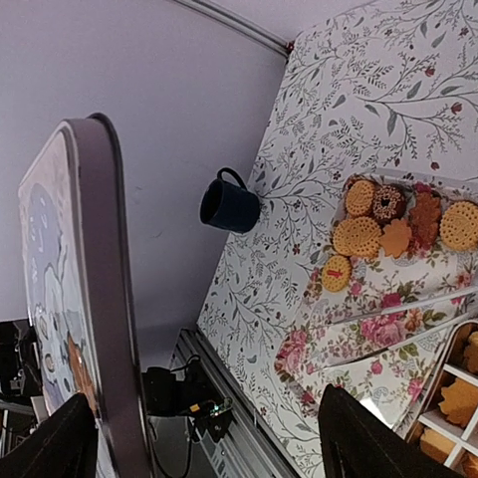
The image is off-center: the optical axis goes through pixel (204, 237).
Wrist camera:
Question: In meters, what are the coordinates of the round golden cookie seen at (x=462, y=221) in a camera-aligned frame (x right, y down, z forward) whose origin is the gripper's fingertip point?
Answer: (0.242, -0.067, 0.162)

